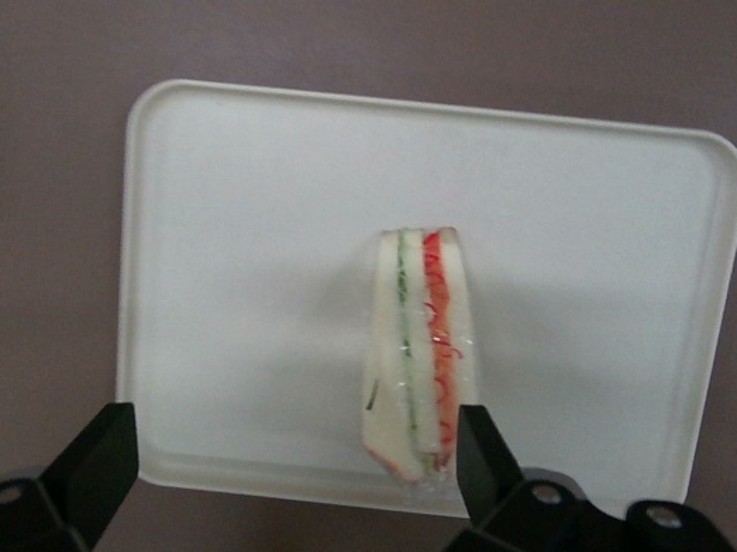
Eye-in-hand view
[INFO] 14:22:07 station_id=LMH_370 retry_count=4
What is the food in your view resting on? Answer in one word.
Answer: Tray
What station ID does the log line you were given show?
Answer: The station ID in the log line is LMH_370.
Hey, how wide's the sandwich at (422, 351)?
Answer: To fit around the sandwich at (422, 351), the fingers should spread 65 mm.
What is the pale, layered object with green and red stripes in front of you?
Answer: a wrapped sandwich
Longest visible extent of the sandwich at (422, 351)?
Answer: Judging from the image, the sandwich at (422, 351) is about 145 mm long.
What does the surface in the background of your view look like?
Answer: plain, brownish surface
